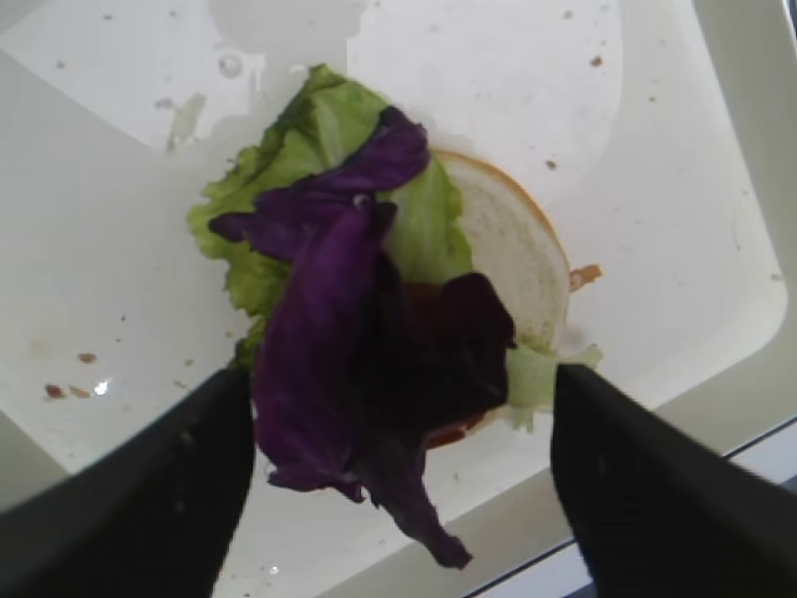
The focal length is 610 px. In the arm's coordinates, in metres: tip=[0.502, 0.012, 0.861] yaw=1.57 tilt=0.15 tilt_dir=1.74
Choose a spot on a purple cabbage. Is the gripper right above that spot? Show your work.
Purple cabbage: at (349, 363)
Going straight down, the gripper lands at: (401, 399)
Gap right in the picture ≈ -0.010 m
Gap up in the picture ≈ 0.004 m
Picture right, in the arm's axes = (cos(yaw), sin(yaw)) = (cos(1.57), sin(1.57)) = (0.001, 1.000)
Picture up, in the arm's axes = (-sin(yaw), cos(yaw)) = (-1.000, 0.001)
Move = gap right * picture right + gap up * picture up = -0.010 * (0.001, 1.000) + 0.004 * (-1.000, 0.001) = (-0.004, -0.010) m
New position = tip + move = (0.502, 0.012) + (-0.004, -0.010) = (0.498, 0.002) m
Distance to move = sqrt((-0.004)^2 + (-0.010)^2) = 0.011 m
Lined up (within 0.02 m)? 0.011 < 0.02, so yes
